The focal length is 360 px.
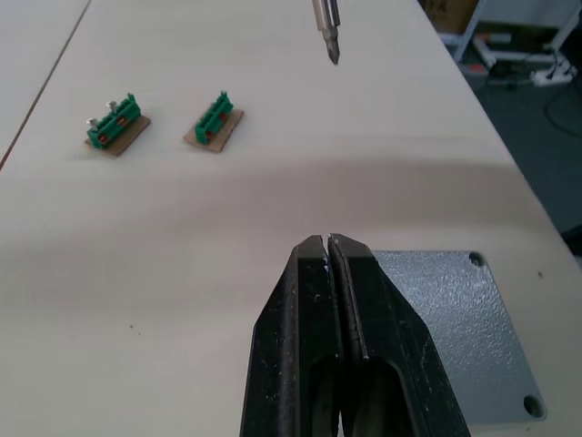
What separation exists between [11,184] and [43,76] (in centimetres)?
12.8

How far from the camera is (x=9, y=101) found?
293 mm

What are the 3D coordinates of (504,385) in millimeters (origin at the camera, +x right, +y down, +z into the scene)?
(81, 64, 135)

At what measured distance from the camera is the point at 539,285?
230 mm

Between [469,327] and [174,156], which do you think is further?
[174,156]

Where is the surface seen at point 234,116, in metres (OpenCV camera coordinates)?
(-0.048, -0.082, 0.293)

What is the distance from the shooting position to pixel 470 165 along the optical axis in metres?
0.291

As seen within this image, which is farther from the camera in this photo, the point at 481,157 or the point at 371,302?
the point at 481,157

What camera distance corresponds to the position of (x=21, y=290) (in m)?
0.201

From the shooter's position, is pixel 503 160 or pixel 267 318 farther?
pixel 503 160

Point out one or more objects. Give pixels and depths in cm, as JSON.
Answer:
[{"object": "lid", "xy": [460, 320], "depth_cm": 14.7}]

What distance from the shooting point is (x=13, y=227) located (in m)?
0.224

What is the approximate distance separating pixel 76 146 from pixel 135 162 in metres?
0.050

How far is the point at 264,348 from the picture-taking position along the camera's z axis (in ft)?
0.201

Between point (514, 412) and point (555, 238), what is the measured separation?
0.174m

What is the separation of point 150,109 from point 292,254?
10.49 inches

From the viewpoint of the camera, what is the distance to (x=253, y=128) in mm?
290

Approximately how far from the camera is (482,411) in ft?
0.427
